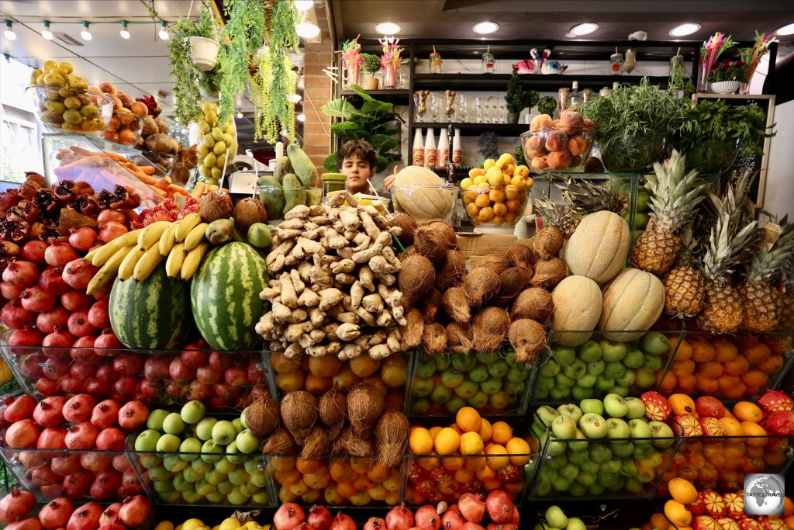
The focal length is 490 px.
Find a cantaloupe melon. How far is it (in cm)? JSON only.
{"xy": [631, 304], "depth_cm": 146.0}
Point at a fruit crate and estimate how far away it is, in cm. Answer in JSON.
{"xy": [602, 364], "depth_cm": 147.3}
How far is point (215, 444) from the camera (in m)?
1.348
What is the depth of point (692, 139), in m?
1.657
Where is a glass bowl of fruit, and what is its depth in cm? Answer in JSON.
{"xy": [71, 109], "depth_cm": 180.5}
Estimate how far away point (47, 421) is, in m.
1.367
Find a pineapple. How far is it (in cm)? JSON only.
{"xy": [667, 214], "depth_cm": 157.6}
